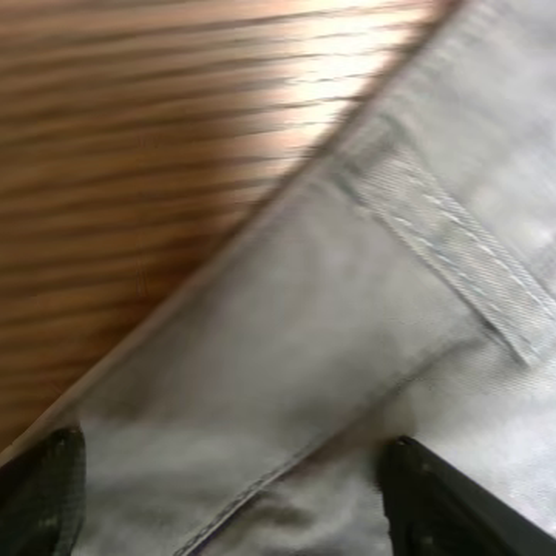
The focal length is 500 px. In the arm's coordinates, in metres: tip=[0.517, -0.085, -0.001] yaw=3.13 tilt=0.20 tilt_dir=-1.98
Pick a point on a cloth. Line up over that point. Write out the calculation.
Cloth: pixel (467, 300)
Where the gripper would land: (229, 436)
Offset right in the picture: about 0.046 m
Offset up in the picture: about 0.029 m
Picture right, in the arm's axes = (cos(yaw), sin(yaw)) = (cos(3.13), sin(3.13)) = (-1.000, 0.012)
Picture up, in the arm's axes = (-sin(yaw), cos(yaw)) = (-0.012, -1.000)
Move = offset right * picture right + offset up * picture up = 0.046 * (-1.000, 0.012) + 0.029 * (-0.012, -1.000) = (-0.046, -0.028) m
Goal = tip + move = (0.517, -0.085) + (-0.046, -0.028) = (0.471, -0.113) m
Length of the move = sqrt((-0.046)^2 + (-0.028)^2) = 0.054 m
Lined up already (within 0.02 m)? 0.054 >= 0.02, so no
